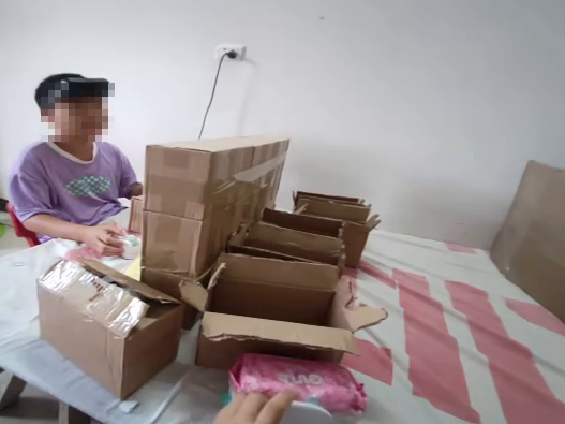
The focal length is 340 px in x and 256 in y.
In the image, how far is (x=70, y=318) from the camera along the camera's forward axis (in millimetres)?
449

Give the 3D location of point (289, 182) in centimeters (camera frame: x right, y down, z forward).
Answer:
(1.9, -15.1, 130.4)

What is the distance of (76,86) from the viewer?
0.927 metres

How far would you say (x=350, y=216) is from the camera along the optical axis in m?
1.044

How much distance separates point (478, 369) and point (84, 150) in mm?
1229

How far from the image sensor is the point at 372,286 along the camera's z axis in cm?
92.9

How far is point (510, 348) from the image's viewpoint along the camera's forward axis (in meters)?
0.775

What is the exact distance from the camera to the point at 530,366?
0.726 meters

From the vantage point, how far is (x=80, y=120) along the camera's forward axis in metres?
0.956

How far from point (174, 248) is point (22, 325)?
33.1cm

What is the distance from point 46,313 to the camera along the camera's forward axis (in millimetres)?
490

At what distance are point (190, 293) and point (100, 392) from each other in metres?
0.218

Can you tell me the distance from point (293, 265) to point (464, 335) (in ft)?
1.508

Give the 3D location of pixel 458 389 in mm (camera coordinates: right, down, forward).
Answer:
(271, 370, 618)

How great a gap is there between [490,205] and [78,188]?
5.291ft

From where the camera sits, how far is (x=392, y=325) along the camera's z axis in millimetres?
767

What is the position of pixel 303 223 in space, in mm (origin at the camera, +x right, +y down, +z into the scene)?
(49, 39, 924)

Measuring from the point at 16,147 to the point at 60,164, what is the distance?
1.306m
